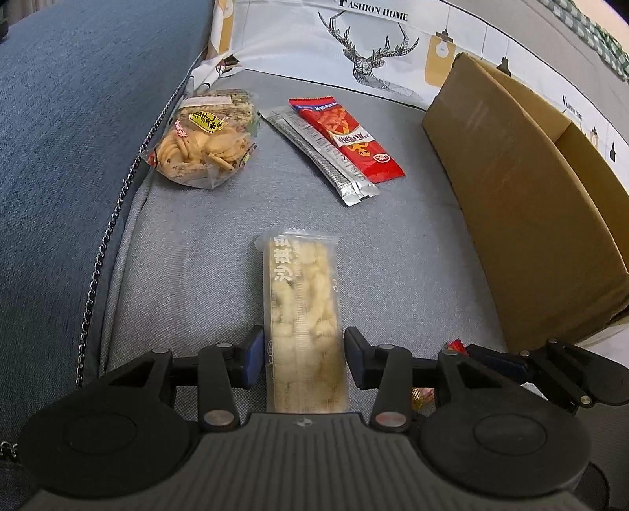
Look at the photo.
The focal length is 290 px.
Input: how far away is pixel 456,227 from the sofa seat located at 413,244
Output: They're about 6.8 cm apart.
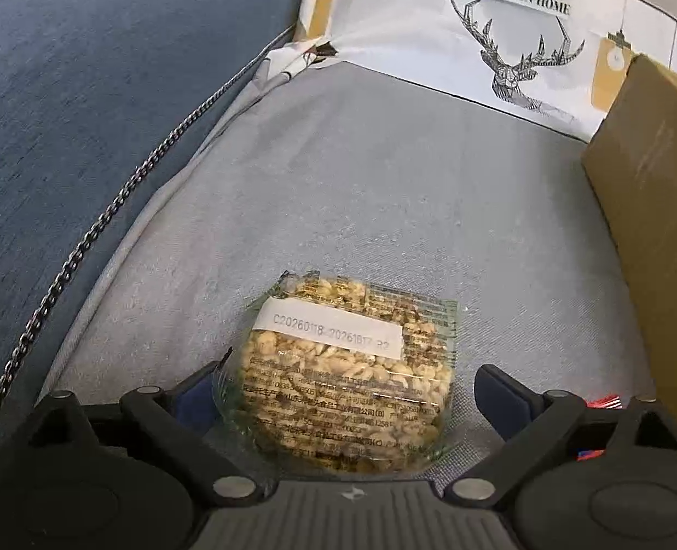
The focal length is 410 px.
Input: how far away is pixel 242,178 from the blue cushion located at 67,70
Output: They're about 14.2 cm apart.
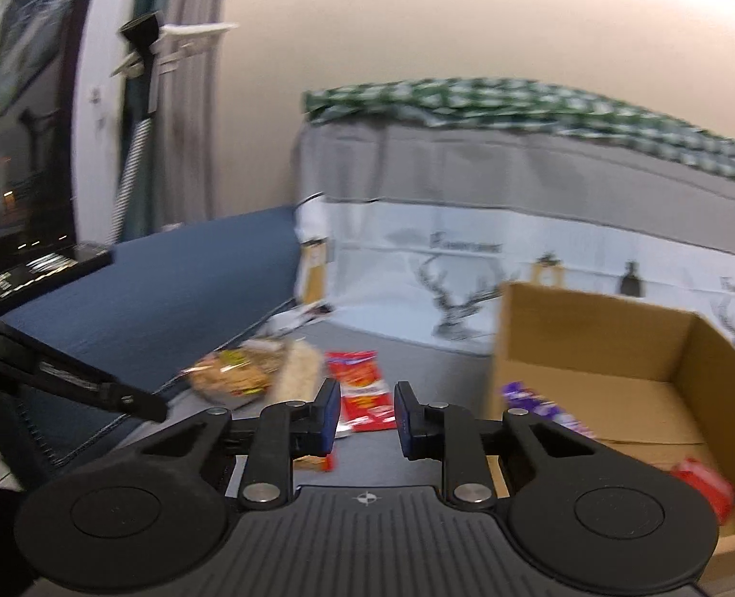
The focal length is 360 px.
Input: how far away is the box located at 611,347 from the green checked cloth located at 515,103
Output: They're about 47.7 cm apart.
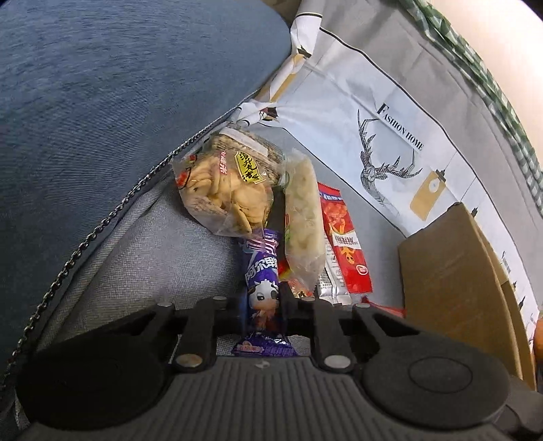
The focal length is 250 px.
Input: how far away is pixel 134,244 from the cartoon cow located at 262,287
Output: They're about 8.1 cm apart.
